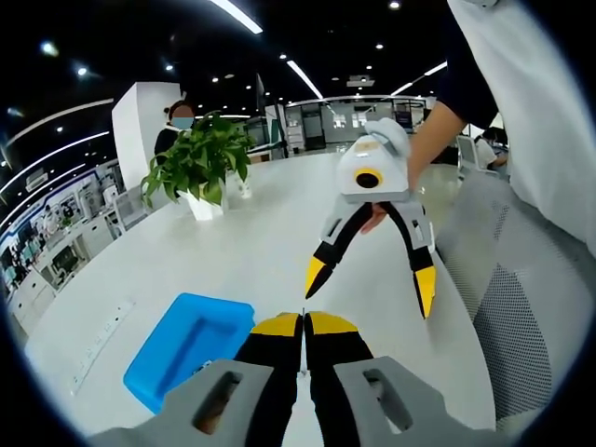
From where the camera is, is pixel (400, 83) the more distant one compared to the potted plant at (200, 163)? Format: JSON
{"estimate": true}
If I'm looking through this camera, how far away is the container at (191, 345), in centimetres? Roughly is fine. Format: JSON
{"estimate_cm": 20}
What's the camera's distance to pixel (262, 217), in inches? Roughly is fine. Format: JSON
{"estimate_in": 22}
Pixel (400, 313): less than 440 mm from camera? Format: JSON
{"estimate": true}
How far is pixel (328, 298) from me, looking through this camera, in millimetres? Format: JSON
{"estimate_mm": 262}
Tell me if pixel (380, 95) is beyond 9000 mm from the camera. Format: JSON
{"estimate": false}
